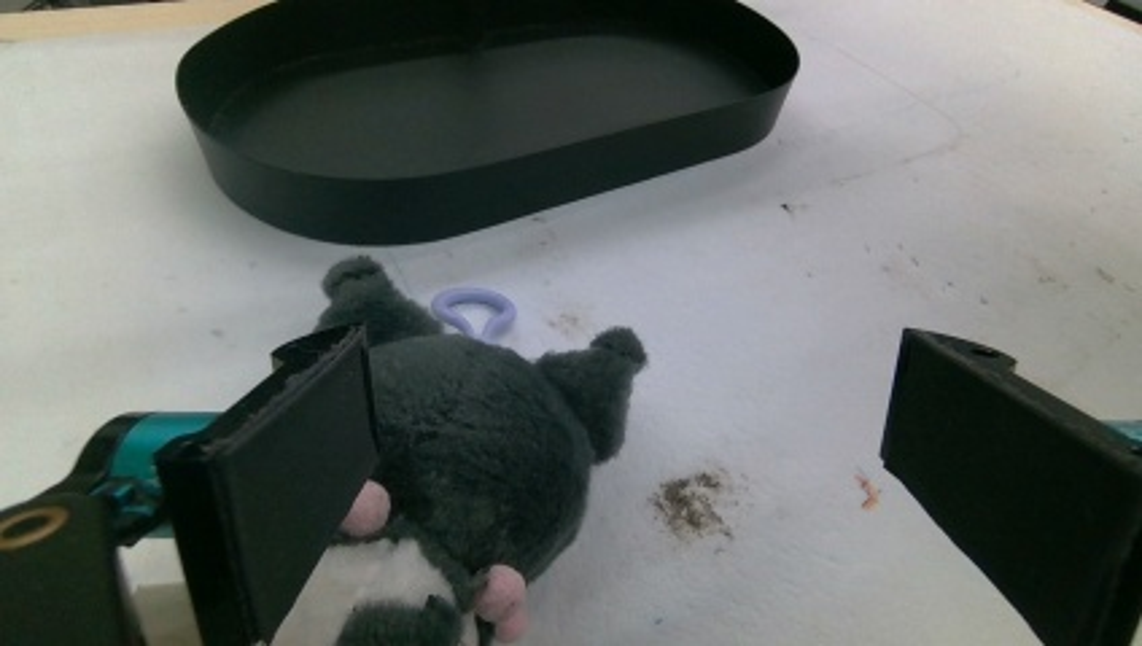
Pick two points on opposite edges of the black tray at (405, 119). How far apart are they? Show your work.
Real span ≈ 26.4 cm
Edge pixels: (192, 122), (774, 122)
Span in the image = 774 − 192 = 582 px
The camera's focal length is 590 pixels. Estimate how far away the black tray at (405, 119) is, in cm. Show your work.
Distance from the camera = focal length × real span / span in the image = 590 × 26.4 / 582 = 26.8 cm
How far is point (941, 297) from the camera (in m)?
0.240
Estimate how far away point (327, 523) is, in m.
0.075
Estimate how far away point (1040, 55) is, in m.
0.441
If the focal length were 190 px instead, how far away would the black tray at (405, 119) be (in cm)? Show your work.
Distance from the camera = focal length × real span / span in the image = 190 × 26.4 / 582 = 8.6 cm
